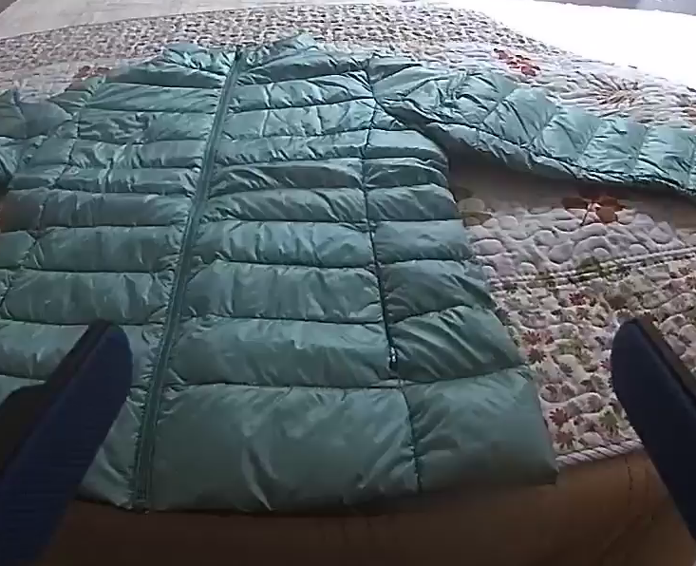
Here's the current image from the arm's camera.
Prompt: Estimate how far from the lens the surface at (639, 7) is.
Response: 208.0 centimetres

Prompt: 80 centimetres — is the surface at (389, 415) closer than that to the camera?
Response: yes

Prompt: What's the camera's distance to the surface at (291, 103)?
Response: 61.5 centimetres

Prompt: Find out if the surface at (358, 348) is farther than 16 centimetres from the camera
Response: yes

